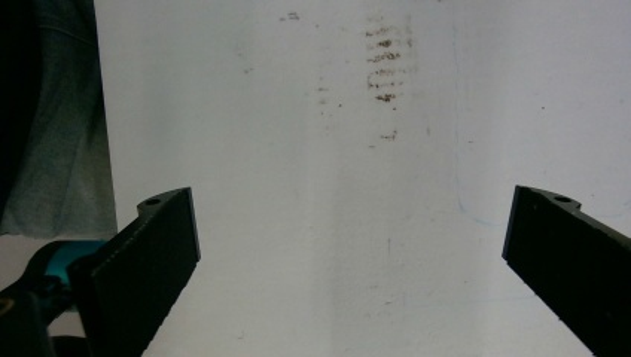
Q1. How far is the spot at pixel x=93, y=179 from me, looking through this camera (centimetres)? Tell me briefly.
A1. Estimated at 36.3 centimetres.

Q2. Roughly how much farther back than the spot at pixel x=496, y=200 is the spot at pixel x=51, y=130 (centimetres)? Answer in a sentence.
A2. It's 6.4 centimetres farther away.

Q3. how far the spot at pixel x=183, y=342 from the spot at pixel x=51, y=130
(Unit: centimetres) Tell me briefly.
A3. Roughly 27.2 centimetres in a straight line.

Q4. Please tell me the depth of the spot at pixel x=265, y=327 as seen from the camera. (Unit: centimetres) Tell me briefly.
A4. 29.2 centimetres from the camera.

